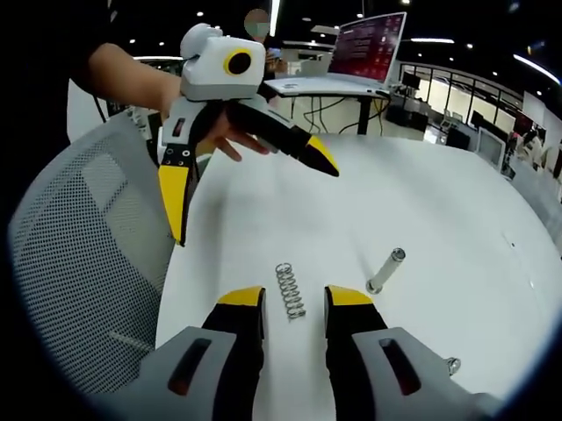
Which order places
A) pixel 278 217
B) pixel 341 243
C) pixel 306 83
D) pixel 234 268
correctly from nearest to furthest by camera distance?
pixel 234 268 < pixel 341 243 < pixel 278 217 < pixel 306 83

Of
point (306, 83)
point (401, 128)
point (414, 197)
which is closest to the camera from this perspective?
point (414, 197)

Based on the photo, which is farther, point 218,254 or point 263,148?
point 263,148

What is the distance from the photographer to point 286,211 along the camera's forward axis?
23.8 centimetres

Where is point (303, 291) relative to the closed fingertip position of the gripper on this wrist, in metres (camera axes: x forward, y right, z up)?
(0.030, 0.009, -0.014)

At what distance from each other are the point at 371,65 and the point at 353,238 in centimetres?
42.3

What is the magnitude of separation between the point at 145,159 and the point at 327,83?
1.317 feet

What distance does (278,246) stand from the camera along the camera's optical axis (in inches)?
7.71

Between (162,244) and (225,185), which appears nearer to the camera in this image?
(162,244)

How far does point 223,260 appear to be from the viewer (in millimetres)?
179

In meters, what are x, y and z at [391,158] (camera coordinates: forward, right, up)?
(0.382, 0.241, 0.116)

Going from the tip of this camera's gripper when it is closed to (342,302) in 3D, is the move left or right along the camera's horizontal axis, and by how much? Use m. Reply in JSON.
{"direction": "right", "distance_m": 0.023}

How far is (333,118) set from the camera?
339.9 centimetres

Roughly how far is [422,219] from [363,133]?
45.1 cm

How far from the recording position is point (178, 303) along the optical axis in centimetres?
13.6

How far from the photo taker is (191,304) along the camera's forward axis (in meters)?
0.138

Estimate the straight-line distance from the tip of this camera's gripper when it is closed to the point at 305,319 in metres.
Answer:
0.034

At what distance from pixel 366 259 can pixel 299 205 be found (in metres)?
0.111

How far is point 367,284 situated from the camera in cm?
15.5

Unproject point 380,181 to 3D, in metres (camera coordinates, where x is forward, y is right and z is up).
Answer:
(0.298, 0.162, 0.045)

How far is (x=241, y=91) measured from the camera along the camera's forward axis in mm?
142

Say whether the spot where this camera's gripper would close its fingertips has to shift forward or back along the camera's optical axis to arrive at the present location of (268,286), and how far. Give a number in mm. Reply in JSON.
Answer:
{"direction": "forward", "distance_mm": 34}

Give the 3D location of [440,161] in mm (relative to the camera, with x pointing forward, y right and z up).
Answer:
(403, 446, 134)

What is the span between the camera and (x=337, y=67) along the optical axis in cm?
46.9

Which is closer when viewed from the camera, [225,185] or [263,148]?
[263,148]

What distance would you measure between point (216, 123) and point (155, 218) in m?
0.136

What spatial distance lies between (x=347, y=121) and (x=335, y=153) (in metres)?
3.556
